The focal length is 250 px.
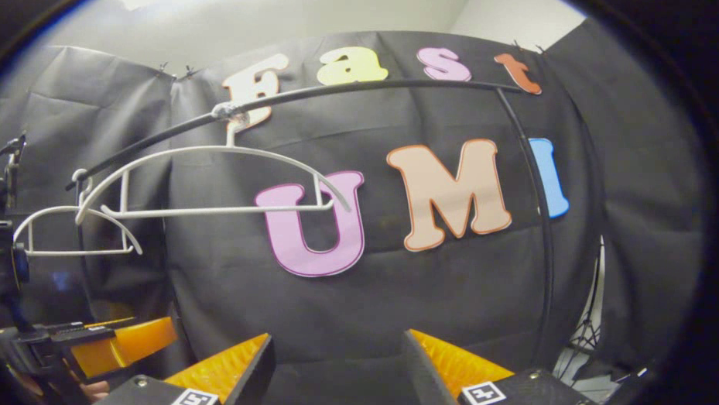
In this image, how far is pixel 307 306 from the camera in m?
0.59

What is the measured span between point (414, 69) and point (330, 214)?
0.65m

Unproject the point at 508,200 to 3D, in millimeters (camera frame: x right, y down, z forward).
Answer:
(442, -23, 644)

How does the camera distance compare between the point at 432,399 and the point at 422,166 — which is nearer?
the point at 432,399

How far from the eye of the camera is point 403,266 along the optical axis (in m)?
0.61

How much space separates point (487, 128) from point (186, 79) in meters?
1.21

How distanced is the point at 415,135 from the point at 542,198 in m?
0.42

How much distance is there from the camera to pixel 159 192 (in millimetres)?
590

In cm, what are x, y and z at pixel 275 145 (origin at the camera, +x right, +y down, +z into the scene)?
(-23.9, -19.5, 67.7)

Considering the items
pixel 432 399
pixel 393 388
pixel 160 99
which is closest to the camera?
pixel 432 399

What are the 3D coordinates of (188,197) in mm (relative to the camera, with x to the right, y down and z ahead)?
(-521, -37, 634)

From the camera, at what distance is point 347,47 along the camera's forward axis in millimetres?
770

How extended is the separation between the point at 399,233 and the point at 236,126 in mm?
472

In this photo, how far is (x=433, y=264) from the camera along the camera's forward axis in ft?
2.02

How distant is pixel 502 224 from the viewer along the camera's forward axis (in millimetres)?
631

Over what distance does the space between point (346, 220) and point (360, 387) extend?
0.56 meters

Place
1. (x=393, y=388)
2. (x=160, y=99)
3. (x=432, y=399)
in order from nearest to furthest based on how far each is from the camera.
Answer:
(x=432, y=399), (x=393, y=388), (x=160, y=99)

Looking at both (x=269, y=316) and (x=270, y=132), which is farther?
(x=270, y=132)

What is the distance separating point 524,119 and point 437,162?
17.96 inches

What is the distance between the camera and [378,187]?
643 millimetres

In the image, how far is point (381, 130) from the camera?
0.67 metres

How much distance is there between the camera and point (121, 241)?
0.44m
